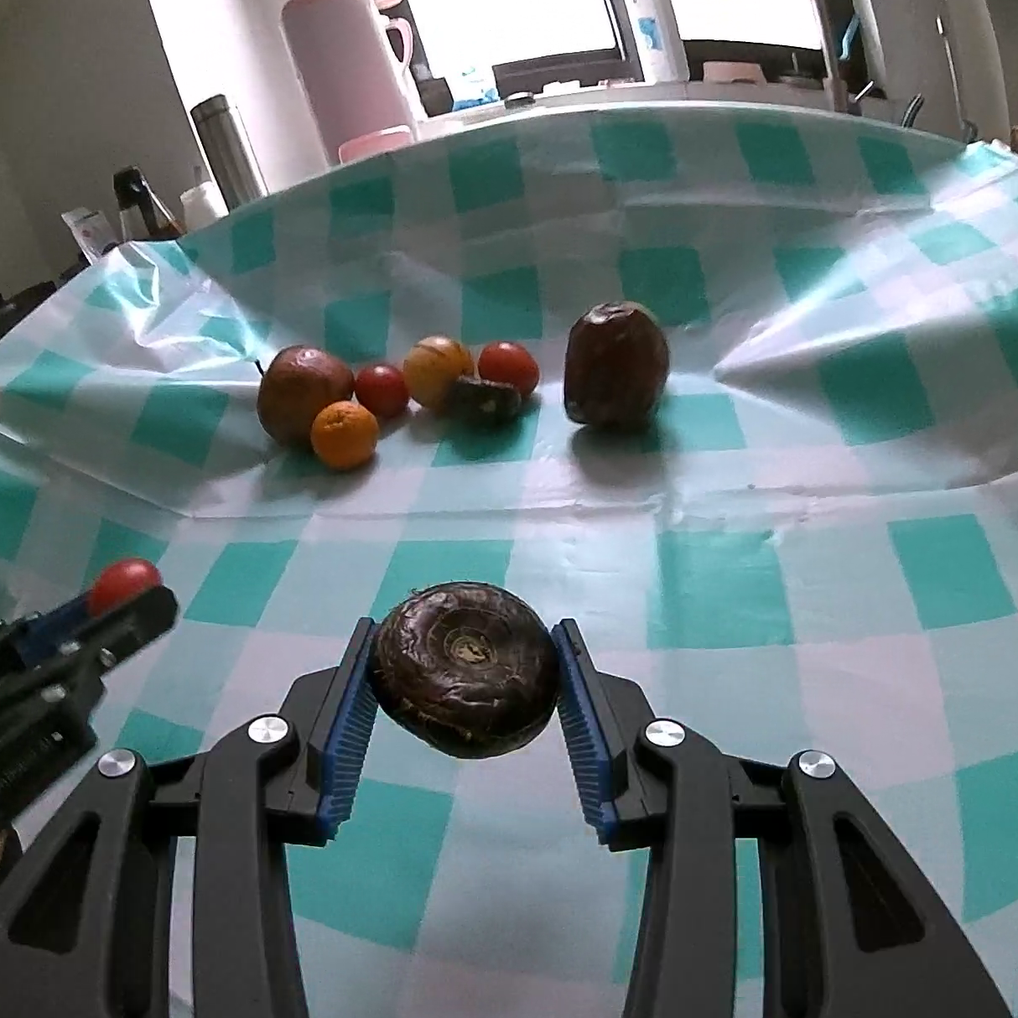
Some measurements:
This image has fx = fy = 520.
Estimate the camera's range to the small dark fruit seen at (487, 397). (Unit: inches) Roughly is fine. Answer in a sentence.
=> From where the picture was taken, the small dark fruit seen at (487, 397) is about 11in away.
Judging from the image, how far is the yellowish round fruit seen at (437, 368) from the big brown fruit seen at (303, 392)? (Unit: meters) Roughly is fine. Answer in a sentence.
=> The straight-line distance between the yellowish round fruit seen at (437, 368) and the big brown fruit seen at (303, 392) is 0.08m.
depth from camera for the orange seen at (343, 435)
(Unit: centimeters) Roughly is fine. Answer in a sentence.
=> Along the camera's viewing axis, the orange seen at (343, 435) is 29cm out.
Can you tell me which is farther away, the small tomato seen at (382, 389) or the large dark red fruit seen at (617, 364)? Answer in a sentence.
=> Between the large dark red fruit seen at (617, 364) and the small tomato seen at (382, 389), the one that lies farther from the camera is the small tomato.
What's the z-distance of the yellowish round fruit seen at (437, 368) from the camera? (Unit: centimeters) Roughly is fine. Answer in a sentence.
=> Looking through the camera, the yellowish round fruit seen at (437, 368) is about 30cm away.
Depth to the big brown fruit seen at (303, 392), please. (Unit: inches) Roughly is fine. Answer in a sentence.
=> The big brown fruit seen at (303, 392) has a depth from the camera of 12in.
